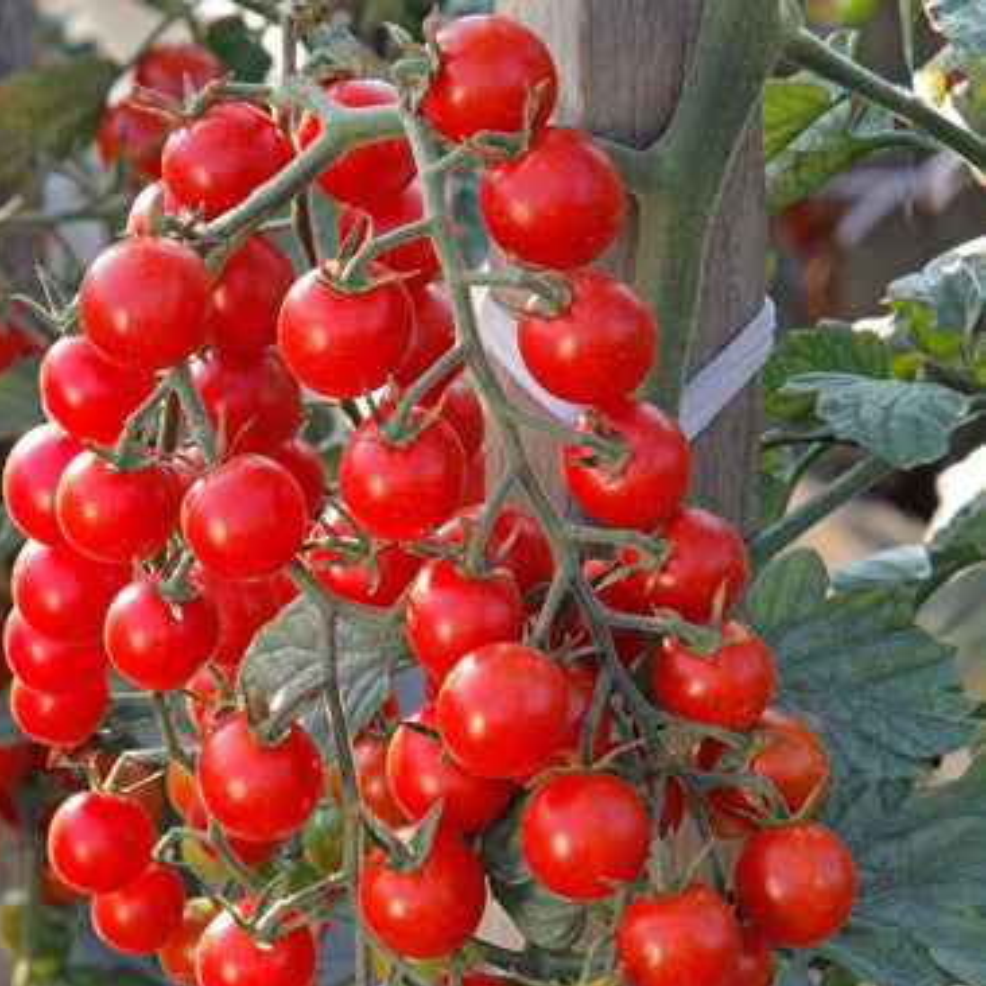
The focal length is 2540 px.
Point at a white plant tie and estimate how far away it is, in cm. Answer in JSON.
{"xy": [696, 386], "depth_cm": 59.2}
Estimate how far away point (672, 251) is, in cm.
55.7
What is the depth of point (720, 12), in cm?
54.7
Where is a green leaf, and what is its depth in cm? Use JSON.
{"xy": [858, 672], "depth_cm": 57.4}
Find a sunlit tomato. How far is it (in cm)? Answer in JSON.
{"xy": [553, 200], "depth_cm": 49.3}
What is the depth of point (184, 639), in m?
0.512
